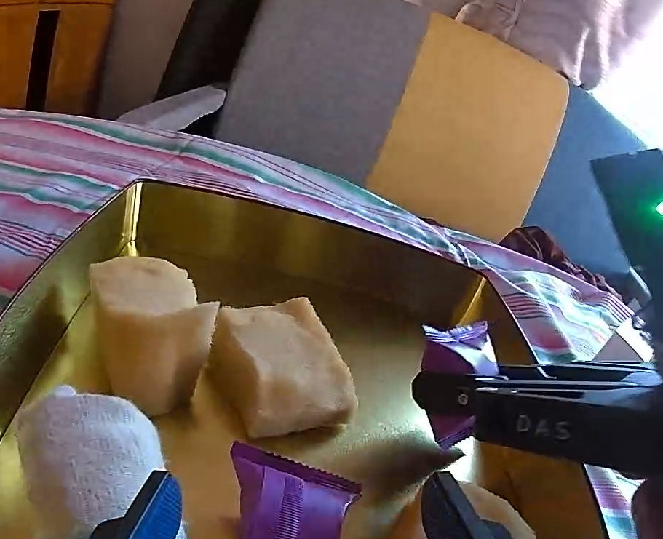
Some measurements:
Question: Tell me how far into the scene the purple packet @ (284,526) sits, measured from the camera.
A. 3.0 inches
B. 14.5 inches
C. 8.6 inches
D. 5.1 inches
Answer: D. 5.1 inches

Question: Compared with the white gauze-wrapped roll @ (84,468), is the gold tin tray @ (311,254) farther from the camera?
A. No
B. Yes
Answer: B. Yes

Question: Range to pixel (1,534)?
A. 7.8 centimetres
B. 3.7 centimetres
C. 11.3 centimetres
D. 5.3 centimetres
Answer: C. 11.3 centimetres

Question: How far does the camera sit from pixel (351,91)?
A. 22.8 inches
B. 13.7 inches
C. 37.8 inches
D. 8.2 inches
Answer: C. 37.8 inches

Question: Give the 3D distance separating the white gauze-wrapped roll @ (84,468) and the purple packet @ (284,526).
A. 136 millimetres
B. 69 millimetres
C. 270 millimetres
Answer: B. 69 millimetres

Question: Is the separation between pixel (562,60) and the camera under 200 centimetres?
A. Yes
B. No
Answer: A. Yes

